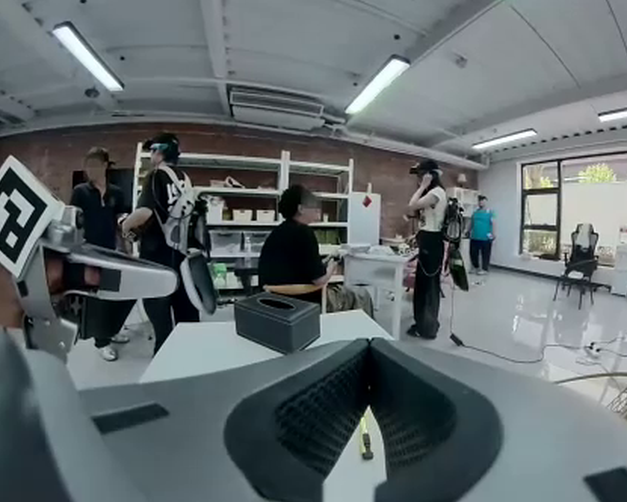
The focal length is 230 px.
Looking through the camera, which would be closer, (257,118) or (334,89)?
(334,89)

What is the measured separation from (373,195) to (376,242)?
2.461ft

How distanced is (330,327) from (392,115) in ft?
12.358

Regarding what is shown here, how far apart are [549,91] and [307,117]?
3.384 meters

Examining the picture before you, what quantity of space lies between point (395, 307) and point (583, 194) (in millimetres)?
4508

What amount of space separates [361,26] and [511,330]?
3345mm

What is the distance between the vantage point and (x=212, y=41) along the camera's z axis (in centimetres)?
170.8

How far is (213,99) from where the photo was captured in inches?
124.64

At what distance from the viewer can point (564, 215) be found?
272.4 centimetres

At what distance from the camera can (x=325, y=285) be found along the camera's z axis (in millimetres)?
1459

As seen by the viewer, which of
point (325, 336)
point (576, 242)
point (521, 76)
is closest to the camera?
point (325, 336)

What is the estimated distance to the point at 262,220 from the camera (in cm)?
315.6

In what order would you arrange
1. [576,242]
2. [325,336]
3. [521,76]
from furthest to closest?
[576,242]
[521,76]
[325,336]

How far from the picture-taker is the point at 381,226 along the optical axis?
4.143m

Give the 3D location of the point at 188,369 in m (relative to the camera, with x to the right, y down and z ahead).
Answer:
(-0.279, 0.254, 0.467)

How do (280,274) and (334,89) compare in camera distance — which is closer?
(280,274)

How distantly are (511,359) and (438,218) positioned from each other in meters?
1.334

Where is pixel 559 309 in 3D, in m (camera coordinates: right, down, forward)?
(3.053, 0.857, 1.830)

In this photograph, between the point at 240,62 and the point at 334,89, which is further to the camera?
the point at 334,89

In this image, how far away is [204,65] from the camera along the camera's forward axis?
2308 mm

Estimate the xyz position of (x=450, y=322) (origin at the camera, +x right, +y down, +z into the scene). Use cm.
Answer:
(140.8, 79.8, 208.1)

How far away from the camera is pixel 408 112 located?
304.5 centimetres

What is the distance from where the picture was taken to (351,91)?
8.970 ft
